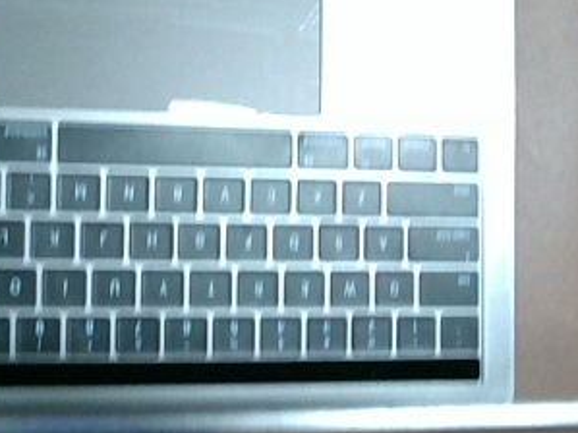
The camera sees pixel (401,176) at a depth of 31.4 centimeters.
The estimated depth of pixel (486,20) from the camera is 32.4 centimeters.
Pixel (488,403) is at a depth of 32.0 centimeters.
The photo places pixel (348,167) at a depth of 30.9 centimeters.
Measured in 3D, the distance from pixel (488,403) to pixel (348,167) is 11.5 centimeters.
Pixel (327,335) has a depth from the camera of 30.5 centimeters.
